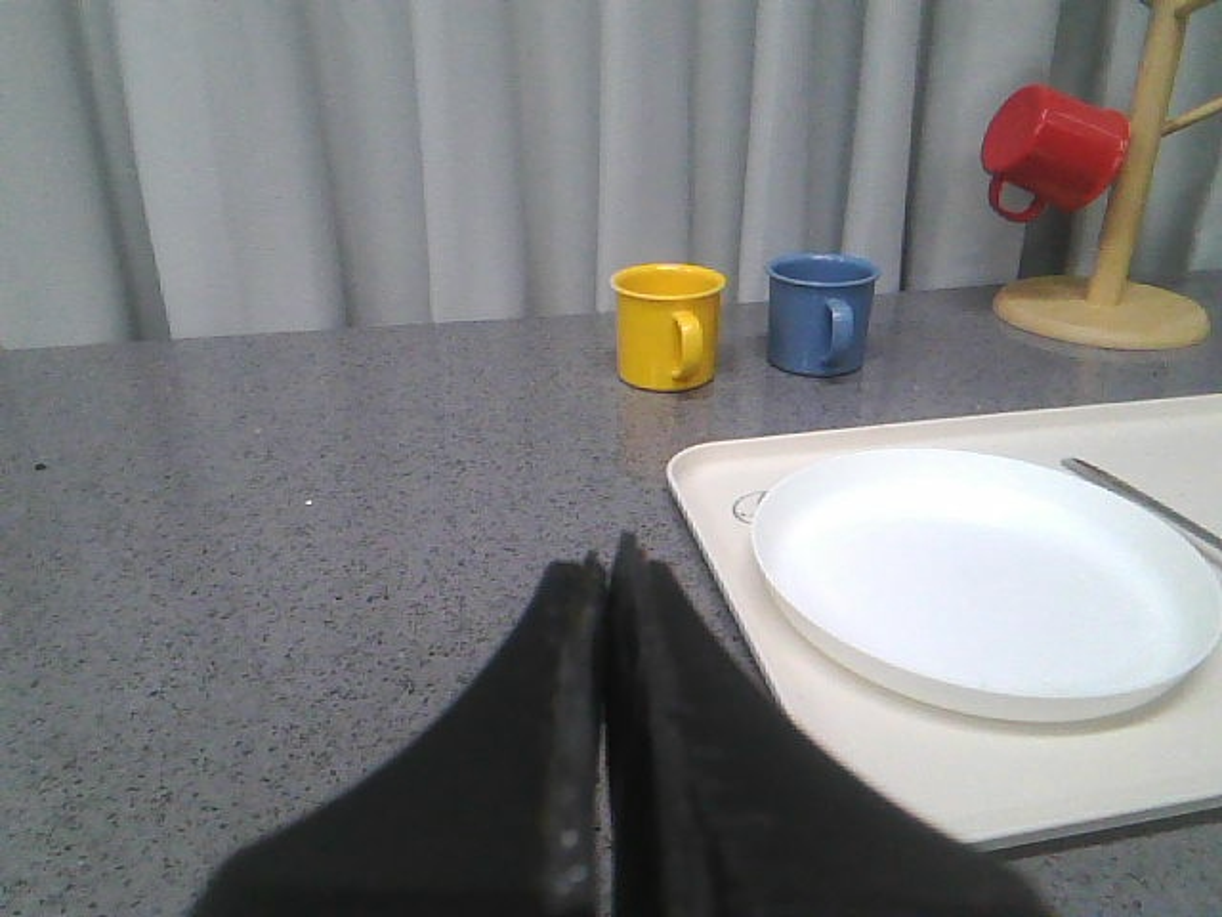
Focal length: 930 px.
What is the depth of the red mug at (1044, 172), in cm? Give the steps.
Actual size ~ 9.3 cm
Endpoints: (1027, 220), (1072, 96)
Apparent size = sqrt((1072 - 1027)**2 + (220 - 96)**2) = 132 px
Depth = focal length * actual size / apparent size = 930 * 9.3 / 132 = 65.5 cm
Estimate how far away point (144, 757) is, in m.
0.33
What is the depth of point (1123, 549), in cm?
42.3
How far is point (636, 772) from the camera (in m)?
0.09
